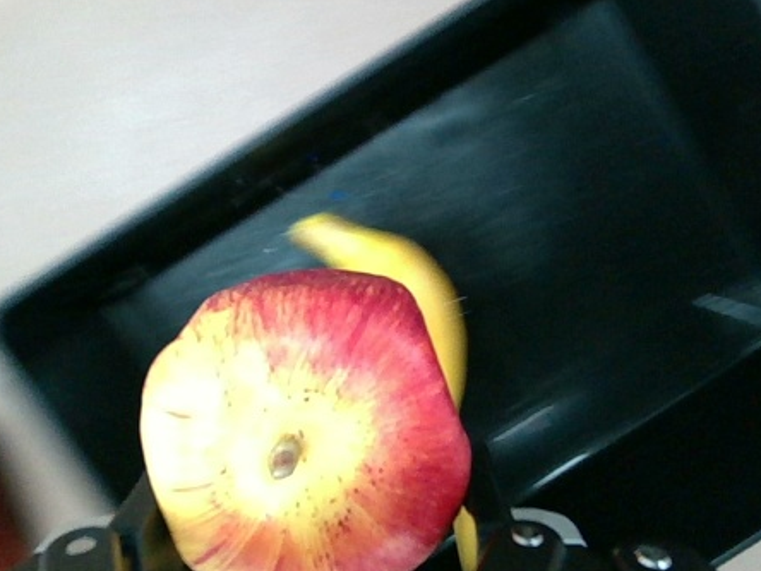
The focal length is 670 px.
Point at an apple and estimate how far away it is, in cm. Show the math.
Pixel: (305, 441)
Edges: (155, 495), (445, 386)
Size in pixels = sqrt((445 - 155)**2 + (495 - 386)**2) = 310 px
Actual size ~ 5.8 cm
Depth = focal length * actual size / size in pixels = 670 * 5.8 / 310 = 12.5 cm
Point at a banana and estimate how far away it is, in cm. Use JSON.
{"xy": [352, 247], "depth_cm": 32.5}
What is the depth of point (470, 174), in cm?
34.3
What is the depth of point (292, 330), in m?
0.12
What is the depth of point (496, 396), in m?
0.35
